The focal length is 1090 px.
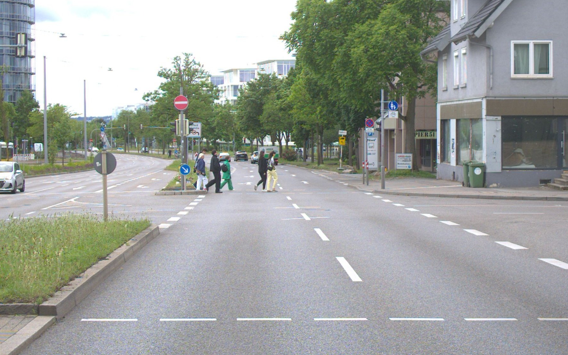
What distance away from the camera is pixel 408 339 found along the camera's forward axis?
9.10 meters

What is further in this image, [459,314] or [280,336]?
[459,314]

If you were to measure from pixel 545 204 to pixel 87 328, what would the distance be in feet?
87.0

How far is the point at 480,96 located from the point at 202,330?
3851 cm

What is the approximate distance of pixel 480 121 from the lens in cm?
4707

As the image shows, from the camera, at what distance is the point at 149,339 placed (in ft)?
29.7

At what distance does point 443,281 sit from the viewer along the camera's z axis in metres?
13.4

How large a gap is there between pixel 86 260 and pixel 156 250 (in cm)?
412

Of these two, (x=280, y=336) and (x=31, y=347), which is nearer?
(x=31, y=347)

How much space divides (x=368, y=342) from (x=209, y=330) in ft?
4.66

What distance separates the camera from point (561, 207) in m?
32.5

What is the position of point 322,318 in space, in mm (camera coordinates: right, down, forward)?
(365, 1315, 10270)

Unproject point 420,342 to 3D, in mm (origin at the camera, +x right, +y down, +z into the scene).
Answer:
(1115, 1338, 8948)

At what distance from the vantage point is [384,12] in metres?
60.5

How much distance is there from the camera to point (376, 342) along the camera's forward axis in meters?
9.09

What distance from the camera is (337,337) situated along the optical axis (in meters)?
9.17

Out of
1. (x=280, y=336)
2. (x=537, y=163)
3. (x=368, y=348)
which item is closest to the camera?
(x=368, y=348)

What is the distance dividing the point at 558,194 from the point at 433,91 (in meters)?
23.0

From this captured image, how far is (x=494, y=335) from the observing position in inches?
374

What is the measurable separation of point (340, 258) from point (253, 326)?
6425mm

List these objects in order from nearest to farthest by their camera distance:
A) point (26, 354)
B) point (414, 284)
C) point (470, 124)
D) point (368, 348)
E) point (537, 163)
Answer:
point (26, 354) < point (368, 348) < point (414, 284) < point (537, 163) < point (470, 124)

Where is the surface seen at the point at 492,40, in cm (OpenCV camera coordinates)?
(848, -553, 4440)

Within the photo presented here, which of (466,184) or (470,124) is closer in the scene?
(466,184)
